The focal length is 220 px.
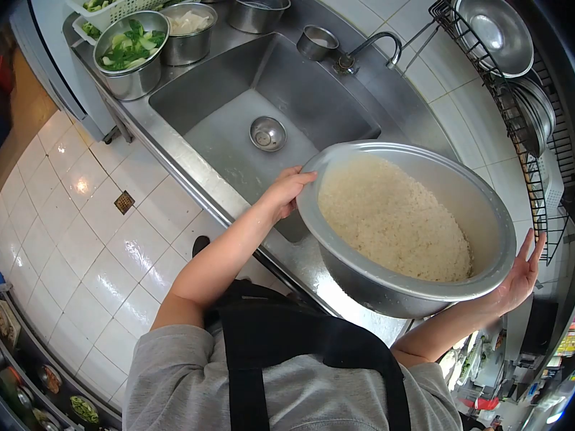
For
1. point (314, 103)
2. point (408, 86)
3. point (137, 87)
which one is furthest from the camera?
point (314, 103)

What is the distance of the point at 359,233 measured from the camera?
16.27 inches

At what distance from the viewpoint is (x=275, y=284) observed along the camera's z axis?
1278 millimetres

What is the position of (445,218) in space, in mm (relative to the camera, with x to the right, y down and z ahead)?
(374, 2, 426)

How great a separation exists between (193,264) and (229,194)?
18.7cm

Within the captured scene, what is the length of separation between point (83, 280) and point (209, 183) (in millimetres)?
1181

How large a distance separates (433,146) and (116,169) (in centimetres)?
155.3

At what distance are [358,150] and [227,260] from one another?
37.1 cm

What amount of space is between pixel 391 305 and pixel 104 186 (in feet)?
4.622

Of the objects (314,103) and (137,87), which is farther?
(314,103)

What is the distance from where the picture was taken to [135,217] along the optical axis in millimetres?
1026

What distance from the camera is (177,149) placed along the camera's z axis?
1.332ft

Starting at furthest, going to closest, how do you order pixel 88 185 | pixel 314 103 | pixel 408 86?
pixel 88 185 → pixel 314 103 → pixel 408 86

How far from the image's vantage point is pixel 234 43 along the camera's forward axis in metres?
0.521

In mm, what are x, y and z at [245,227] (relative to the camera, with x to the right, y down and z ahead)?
(-61, 17, 315)

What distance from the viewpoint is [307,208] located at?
1.048ft

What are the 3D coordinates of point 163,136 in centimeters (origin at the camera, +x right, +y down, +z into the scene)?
(-26.4, -17.2, 39.8)

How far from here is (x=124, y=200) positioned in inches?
39.37

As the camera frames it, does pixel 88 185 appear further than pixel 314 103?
Yes

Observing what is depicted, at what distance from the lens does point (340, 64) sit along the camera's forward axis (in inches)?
23.14

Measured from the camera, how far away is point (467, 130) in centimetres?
51.3

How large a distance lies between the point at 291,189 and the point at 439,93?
633 millimetres
